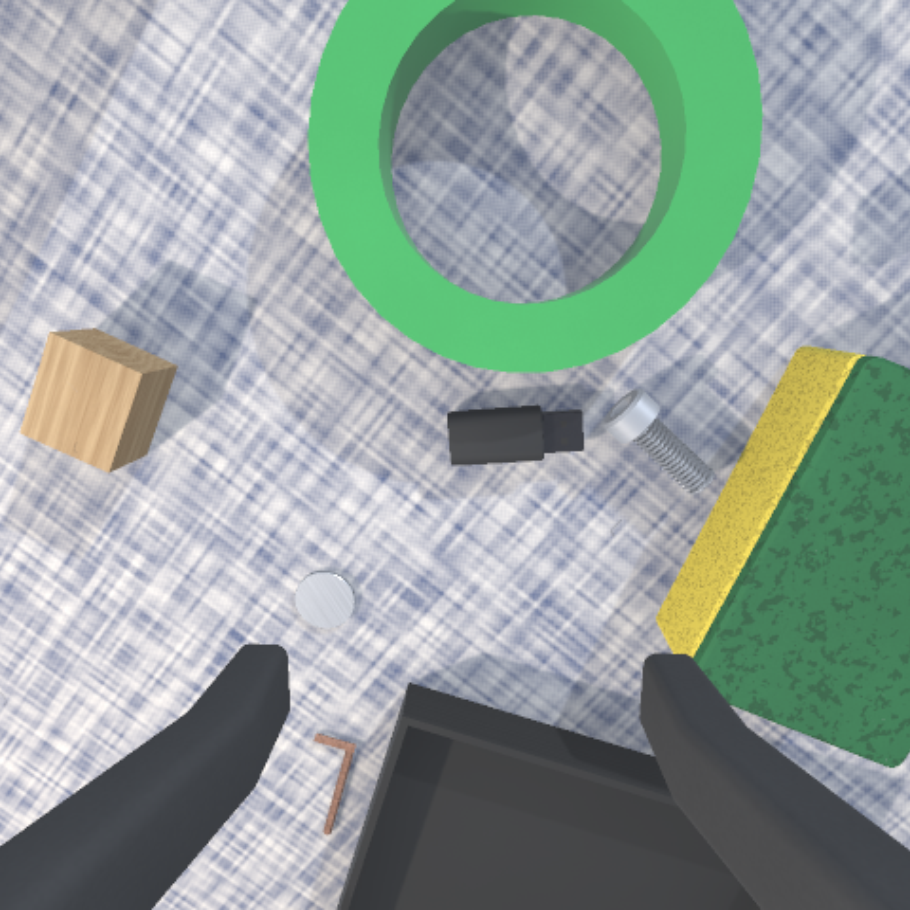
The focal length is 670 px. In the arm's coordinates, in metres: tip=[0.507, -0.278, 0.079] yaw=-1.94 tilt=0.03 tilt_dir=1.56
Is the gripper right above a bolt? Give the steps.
Bolt: pixel (656, 440)
Where the gripper would land: (473, 521)
Gap right in the picture ≈ 0.053 m
Gap up in the picture ≈ 0.029 m
Picture right, in the arm's axes = (cos(yaw), sin(yaw)) = (cos(-1.94), sin(-1.94)) = (-0.361, -0.933)
Picture up, in the arm's axes = (-sin(yaw), cos(yaw)) = (0.933, -0.361)
Move = gap right * picture right + gap up * picture up = 0.053 * (-0.361, -0.933) + 0.029 * (0.933, -0.361) = (0.008, -0.060) m
New position = tip + move = (0.507, -0.278) + (0.008, -0.060) = (0.515, -0.338) m
Distance to move = sqrt(0.008^2 + (-0.060)^2) = 0.061 m
Lined up (within 0.02 m)? 0.061 >= 0.02, so no
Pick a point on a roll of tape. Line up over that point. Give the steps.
Roll of tape: pixel (681, 220)
Where the gripper would land: (473, 521)
Gap right in the picture ≈ 0.052 m
Gap up in the picture ≈ 0.089 m
Picture right, in the arm's axes = (cos(yaw), sin(yaw)) = (cos(-1.94), sin(-1.94)) = (-0.361, -0.933)
Picture up, in the arm's axes = (-sin(yaw), cos(yaw)) = (0.933, -0.361)
Move = gap right * picture right + gap up * picture up = 0.052 * (-0.361, -0.933) + 0.089 * (0.933, -0.361) = (0.064, -0.081) m
New position = tip + move = (0.507, -0.278) + (0.064, -0.081) = (0.571, -0.359) m
Distance to move = sqrt(0.064^2 + (-0.081)^2) = 0.103 m
Lined up to begin with (within 0.02 m)? 0.103 >= 0.02, so no
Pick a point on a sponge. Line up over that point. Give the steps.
Sponge: pixel (861, 550)
Where the gripper would land: (473, 521)
Gap right in the picture ≈ 0.098 m
Gap up in the picture ≈ 0.008 m (measured in the arm's xy plane; from this camera angle, the point appears below the landing spot)
Picture right, in the arm's axes = (cos(yaw), sin(yaw)) = (cos(-1.94), sin(-1.94)) = (-0.361, -0.933)
Picture up, in the arm's axes = (-sin(yaw), cos(yaw)) = (0.933, -0.361)
Move = gap right * picture right + gap up * picture up = 0.098 * (-0.361, -0.933) + 0.008 * (0.933, -0.361) = (-0.028, -0.094) m
New position = tip + move = (0.507, -0.278) + (-0.028, -0.094) = (0.479, -0.372) m
Distance to move = sqrt((-0.028)^2 + (-0.094)^2) = 0.098 m
Lined up to begin with (within 0.02 m)? 0.098 >= 0.02, so no
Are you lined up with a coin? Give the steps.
Coin: pixel (325, 600)
Where the gripper would land: (473, 521)
Gap right in the picture ≈ -0.049 m
Gap up in the picture ≈ -0.029 m
Picture right, in the arm's axes = (cos(yaw), sin(yaw)) = (cos(-1.94), sin(-1.94)) = (-0.361, -0.933)
Picture up, in the arm's axes = (-sin(yaw), cos(yaw)) = (0.933, -0.361)
Move = gap right * picture right + gap up * picture up = -0.049 * (-0.361, -0.933) + (-0.029) * (0.933, -0.361) = (-0.009, 0.056) m
New position = tip + move = (0.507, -0.278) + (-0.009, 0.056) = (0.498, -0.222) m
Distance to move = sqrt((-0.009)^2 + 0.056^2) = 0.057 m
Lined up (within 0.02 m)? 0.057 >= 0.02, so no
